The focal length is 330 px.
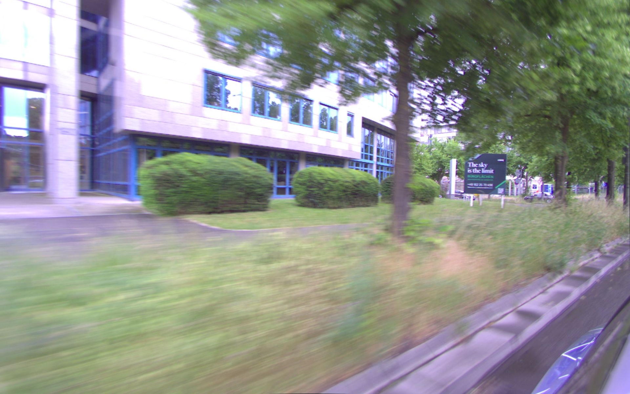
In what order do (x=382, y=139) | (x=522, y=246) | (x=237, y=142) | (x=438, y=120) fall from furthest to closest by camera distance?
(x=382, y=139) → (x=237, y=142) → (x=438, y=120) → (x=522, y=246)

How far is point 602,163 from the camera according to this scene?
68.3ft

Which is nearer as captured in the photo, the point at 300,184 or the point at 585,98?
the point at 585,98

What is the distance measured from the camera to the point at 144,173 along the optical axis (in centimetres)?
1121

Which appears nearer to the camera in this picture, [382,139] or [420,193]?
[420,193]

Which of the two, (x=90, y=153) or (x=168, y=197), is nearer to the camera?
(x=168, y=197)

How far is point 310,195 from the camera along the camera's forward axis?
51.5 ft

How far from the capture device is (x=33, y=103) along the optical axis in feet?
82.8

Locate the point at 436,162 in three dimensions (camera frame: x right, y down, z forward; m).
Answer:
(20.77, -4.94, 53.82)

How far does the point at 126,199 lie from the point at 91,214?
6.48 m

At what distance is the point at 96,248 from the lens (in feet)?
12.3

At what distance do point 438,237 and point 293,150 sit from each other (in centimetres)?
1846

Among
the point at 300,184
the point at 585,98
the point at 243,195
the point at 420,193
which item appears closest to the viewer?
the point at 585,98

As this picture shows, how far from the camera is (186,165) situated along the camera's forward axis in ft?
36.5

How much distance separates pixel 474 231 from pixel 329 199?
9.72 meters

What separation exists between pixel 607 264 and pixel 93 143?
2789 centimetres

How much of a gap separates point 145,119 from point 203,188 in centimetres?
642

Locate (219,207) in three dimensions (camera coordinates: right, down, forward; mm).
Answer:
(-3342, 490, 11878)

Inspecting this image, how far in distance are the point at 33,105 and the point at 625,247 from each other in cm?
3556

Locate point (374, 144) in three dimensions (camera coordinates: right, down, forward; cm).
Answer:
(629, -463, 3223)

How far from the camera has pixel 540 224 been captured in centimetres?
679

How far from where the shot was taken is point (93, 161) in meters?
23.6

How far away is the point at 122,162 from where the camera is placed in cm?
1725
